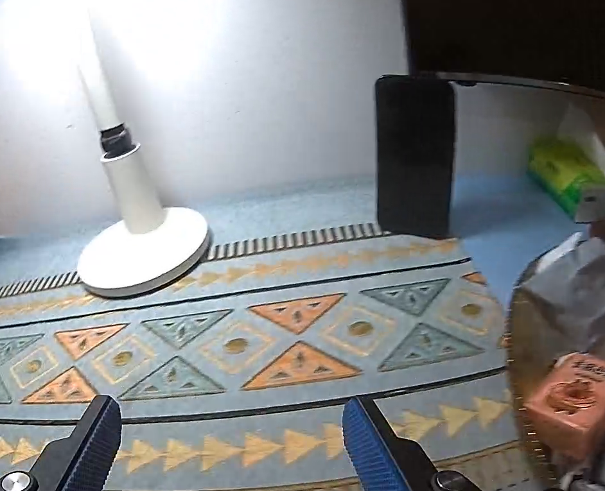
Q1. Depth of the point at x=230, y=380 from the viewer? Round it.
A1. 27 cm

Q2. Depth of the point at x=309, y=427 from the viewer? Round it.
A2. 23 cm

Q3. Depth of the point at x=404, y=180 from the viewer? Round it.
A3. 38 cm

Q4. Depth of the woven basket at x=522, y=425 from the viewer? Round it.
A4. 16 cm

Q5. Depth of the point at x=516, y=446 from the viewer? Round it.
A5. 20 cm

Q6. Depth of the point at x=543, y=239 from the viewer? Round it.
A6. 38 cm

